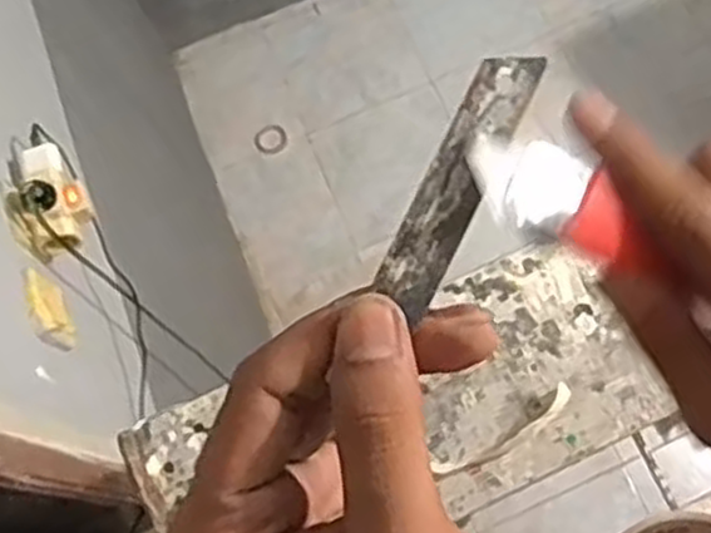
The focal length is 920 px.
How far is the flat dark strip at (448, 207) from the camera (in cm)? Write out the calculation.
Endpoints: (520, 57), (396, 305)
Real span ≈ 7.5 cm
Apparent span = √((520 - 396)² + (305 - 57)²) = 277 px
Depth = focal length × real span / apparent span = 920 × 7.5 / 277 = 24.9 cm
